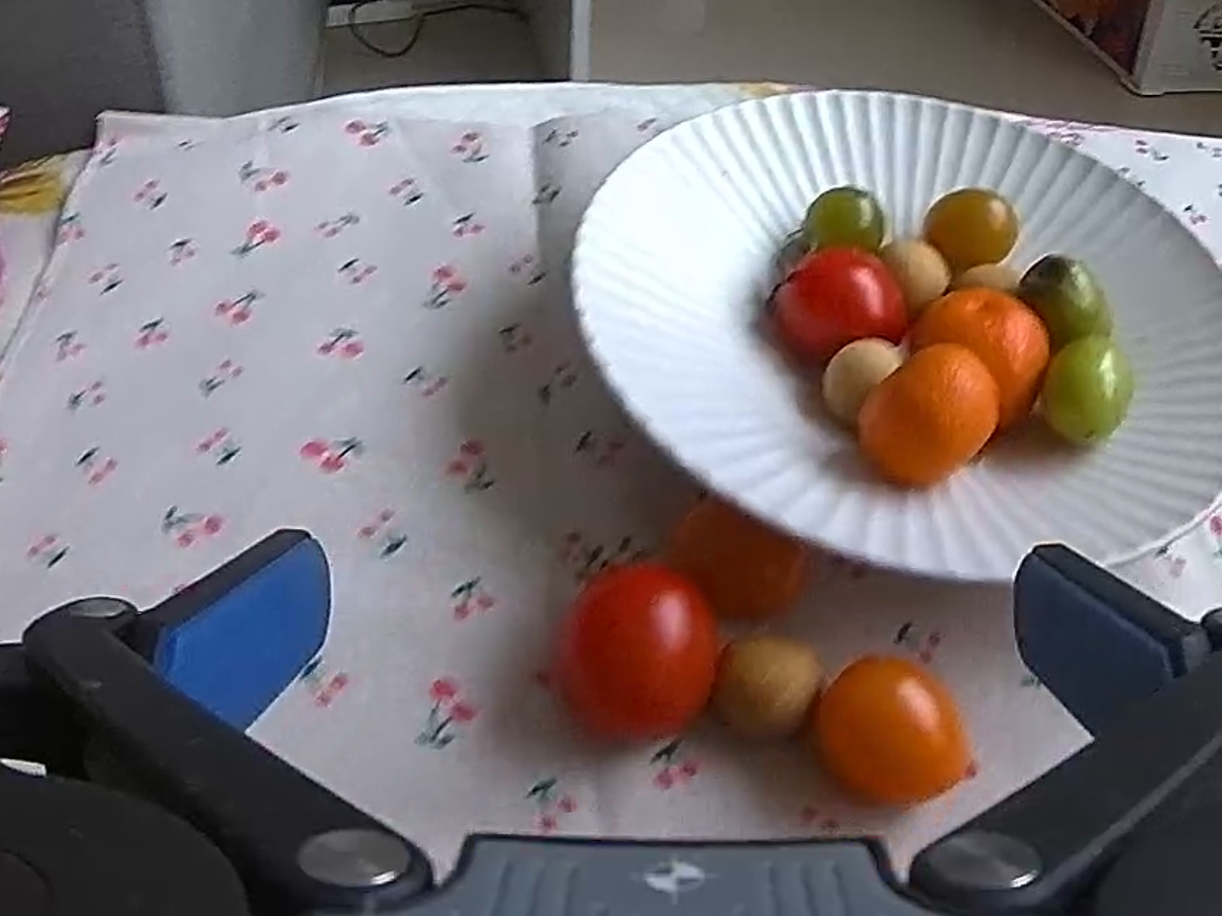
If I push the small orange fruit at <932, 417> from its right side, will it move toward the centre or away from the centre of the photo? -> toward the centre
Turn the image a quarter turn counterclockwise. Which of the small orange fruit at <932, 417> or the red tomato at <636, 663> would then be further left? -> the small orange fruit
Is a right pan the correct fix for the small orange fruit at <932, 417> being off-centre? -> yes
